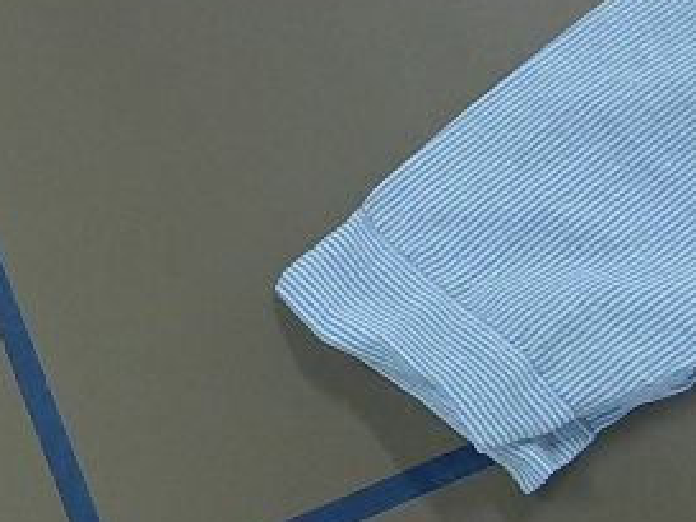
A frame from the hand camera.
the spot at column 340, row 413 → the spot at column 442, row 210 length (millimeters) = 84
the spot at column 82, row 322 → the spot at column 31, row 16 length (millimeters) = 129
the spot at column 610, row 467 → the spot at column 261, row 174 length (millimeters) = 163
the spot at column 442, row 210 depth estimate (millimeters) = 439
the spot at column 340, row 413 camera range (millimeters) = 417
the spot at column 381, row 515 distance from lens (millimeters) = 406
